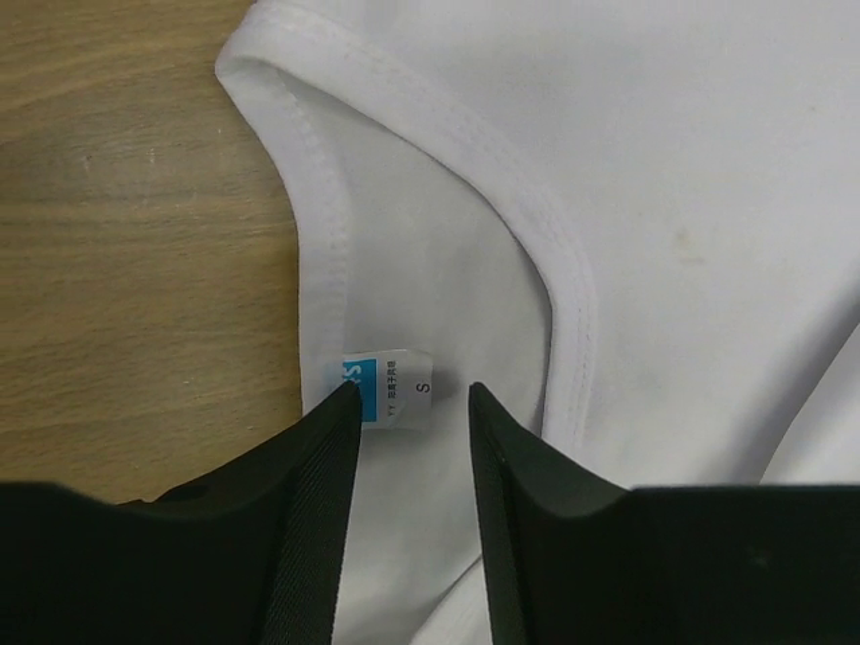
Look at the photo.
the fingertips are the origin. camera axes are x right, y forward, z up. where is the small label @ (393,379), in cm?
(-0.6, 0.8, 0.1)
